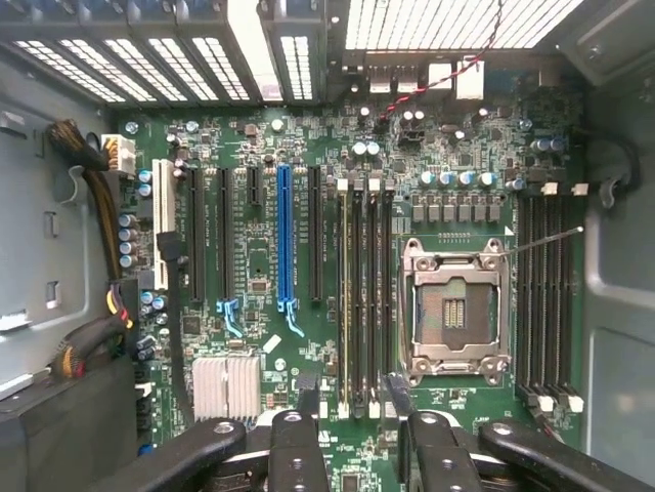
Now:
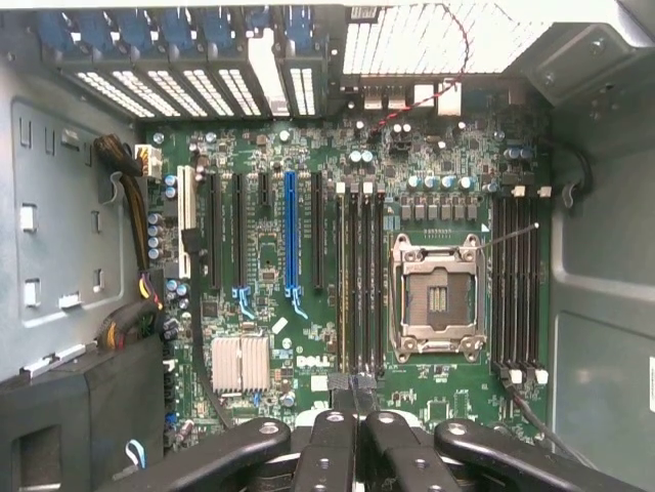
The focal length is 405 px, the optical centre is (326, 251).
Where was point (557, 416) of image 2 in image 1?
[592, 449]
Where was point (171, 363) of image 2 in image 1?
[146, 387]
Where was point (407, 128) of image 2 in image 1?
[420, 115]
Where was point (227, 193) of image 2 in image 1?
[211, 191]
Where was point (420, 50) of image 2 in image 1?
[438, 17]
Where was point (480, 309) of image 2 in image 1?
[503, 324]
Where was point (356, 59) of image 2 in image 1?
[361, 31]
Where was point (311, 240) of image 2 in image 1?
[308, 245]
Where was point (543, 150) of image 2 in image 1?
[578, 140]
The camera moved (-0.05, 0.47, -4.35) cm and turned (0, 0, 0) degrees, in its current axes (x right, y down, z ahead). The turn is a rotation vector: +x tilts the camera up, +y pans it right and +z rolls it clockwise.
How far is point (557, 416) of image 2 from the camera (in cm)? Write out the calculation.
In image 1: (592, 449)
Lens distortion: small
Without the rotation = (592, 449) rotated by (0, 0, 0) degrees = (592, 449)
Disparity in x = 592 - 557 = 35 px
Pixels from centre = 592 - 326 = 266 px
Depth = (focal length * move right - pixels from centre * move ahead) / disparity = (405 * (-0.05) - 266 * (-4.35)) / 35 = (-20.25 - (-1157.1)) / 35 = 1136.85 / 35 = 32.5 cm
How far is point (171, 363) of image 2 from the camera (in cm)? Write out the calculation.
In image 1: (146, 387)
Lens distortion: small
Without the rotation = (146, 387) rotated by (0, 0, 0) degrees = (146, 387)
Disparity in x = 146 - 171 = -25 px
Pixels from centre = 146 - 326 = -180 px
Depth = (focal length * move right - pixels from centre * move ahead) / disparity = (405 * (-0.05) - (-180) * (-4.35)) / (-25) = (-20.25 - 783) / (-25) = -803.25 / (-25) = 32.1 cm
